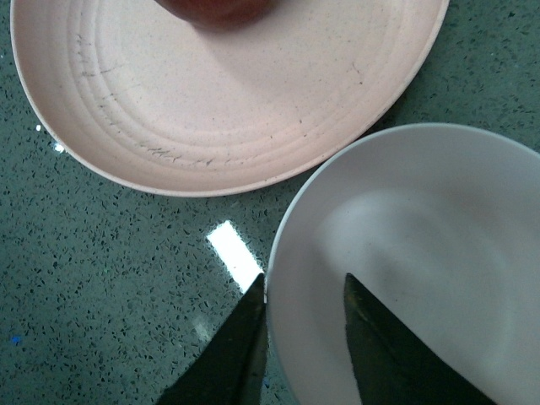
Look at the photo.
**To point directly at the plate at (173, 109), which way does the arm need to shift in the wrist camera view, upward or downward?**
up

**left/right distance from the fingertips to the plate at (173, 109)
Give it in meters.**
left 0.061 m

